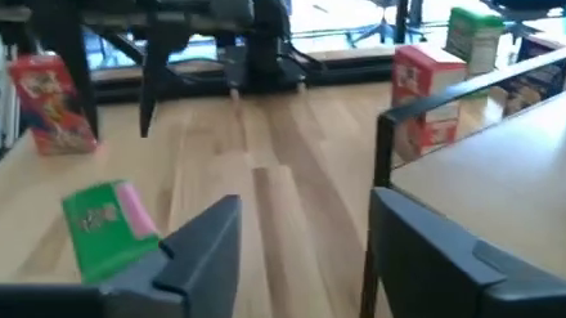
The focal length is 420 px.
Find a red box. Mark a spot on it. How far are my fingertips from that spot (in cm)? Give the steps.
Where the fingertips would meet: pixel (308, 204), depth ≈ 10.9 cm
Red box: pixel (50, 106), depth ≈ 49.3 cm
Forward = object depth - fingertip depth = 49.3 - 10.9 = 38.4 cm
Right of the fingertips ≈ -26.7 cm
Down from the fingertips ≈ -5.0 cm
Total distance = sqrt(forward^2 + right^2 + down^2) = sqrt(38.4^2 + (-26.7)^2 + (-5.0)^2) = 47.0 cm
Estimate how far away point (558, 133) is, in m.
0.24
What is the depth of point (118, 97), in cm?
67.5
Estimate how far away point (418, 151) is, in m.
0.46
